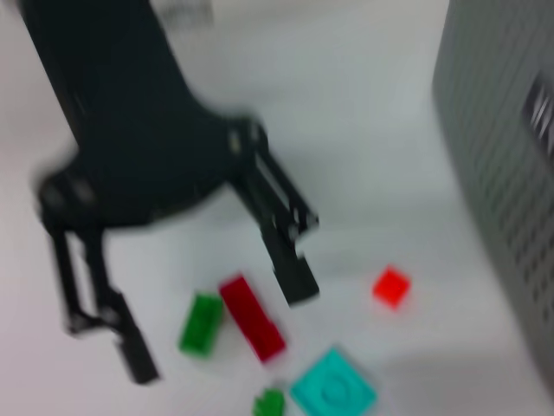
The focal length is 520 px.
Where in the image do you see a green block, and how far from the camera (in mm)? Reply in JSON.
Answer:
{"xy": [201, 322], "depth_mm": 284}

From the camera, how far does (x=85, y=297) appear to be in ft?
1.012

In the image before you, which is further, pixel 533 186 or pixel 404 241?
pixel 404 241

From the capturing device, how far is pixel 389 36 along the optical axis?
418 mm

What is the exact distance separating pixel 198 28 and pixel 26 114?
150mm

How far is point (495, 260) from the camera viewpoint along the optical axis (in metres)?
0.294

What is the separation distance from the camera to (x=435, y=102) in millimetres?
356

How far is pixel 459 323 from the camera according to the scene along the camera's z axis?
0.290 metres

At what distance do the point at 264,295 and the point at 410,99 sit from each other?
0.602 feet

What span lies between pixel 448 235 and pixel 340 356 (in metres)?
0.104

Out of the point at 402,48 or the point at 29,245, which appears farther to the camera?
the point at 402,48

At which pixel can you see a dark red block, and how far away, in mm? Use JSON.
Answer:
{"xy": [251, 317], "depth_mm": 288}

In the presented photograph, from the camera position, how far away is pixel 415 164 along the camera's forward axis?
0.350 metres

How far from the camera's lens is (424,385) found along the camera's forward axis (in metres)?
0.273

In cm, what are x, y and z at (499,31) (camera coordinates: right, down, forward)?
(10.4, -8.6, 25.4)

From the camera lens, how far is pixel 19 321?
300 millimetres

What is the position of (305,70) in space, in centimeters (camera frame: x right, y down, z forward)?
(1.8, -10.7, 40.1)
